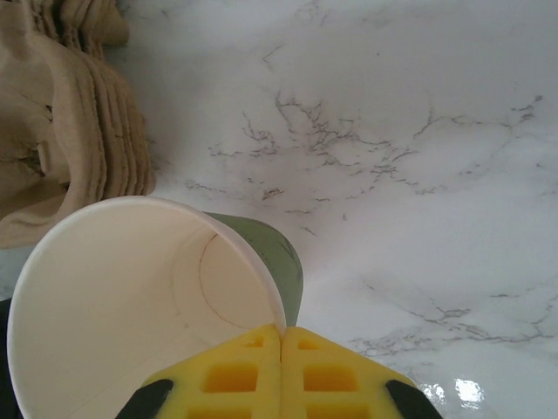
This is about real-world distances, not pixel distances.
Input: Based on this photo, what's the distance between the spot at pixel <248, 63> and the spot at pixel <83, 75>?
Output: Around 10.0 cm.
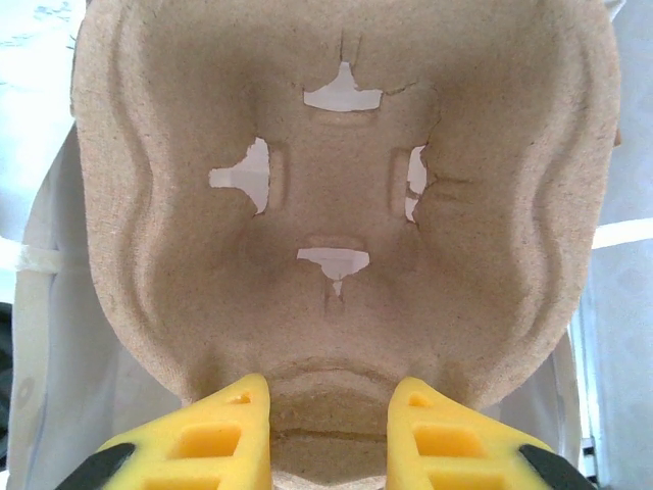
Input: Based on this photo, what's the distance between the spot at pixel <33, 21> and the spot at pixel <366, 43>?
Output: Around 34.5 cm.
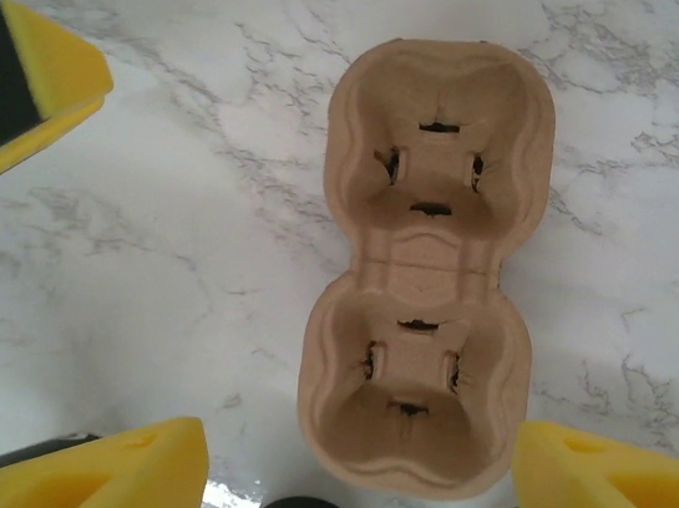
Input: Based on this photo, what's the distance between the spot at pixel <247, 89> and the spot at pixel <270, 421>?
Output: Around 21.9 cm.
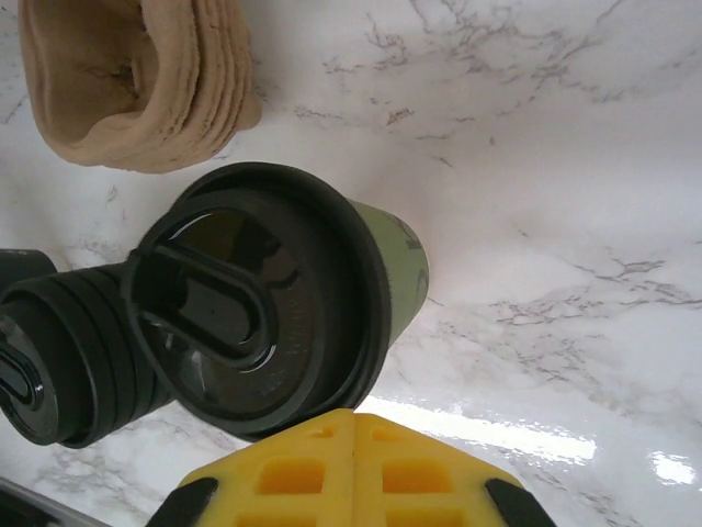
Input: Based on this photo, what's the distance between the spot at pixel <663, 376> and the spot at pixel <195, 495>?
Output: Around 19.9 cm.
